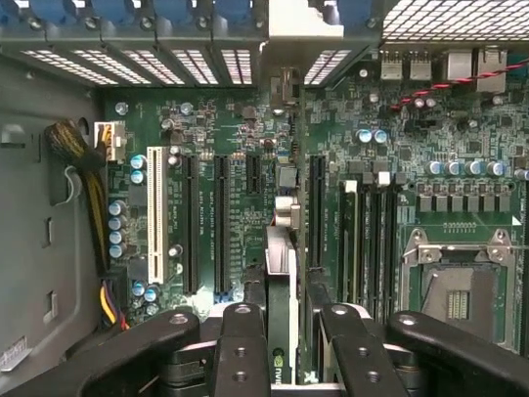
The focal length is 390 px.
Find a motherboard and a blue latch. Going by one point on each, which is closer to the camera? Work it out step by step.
Motherboard: pixel (397, 201), depth ≈ 25.0 cm
Blue latch: pixel (52, 5), depth ≈ 12.7 cm
Comparison: 12.7 < 25.0
Answer: blue latch
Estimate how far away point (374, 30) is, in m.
0.140
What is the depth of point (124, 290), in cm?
24.6
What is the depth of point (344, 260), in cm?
24.7
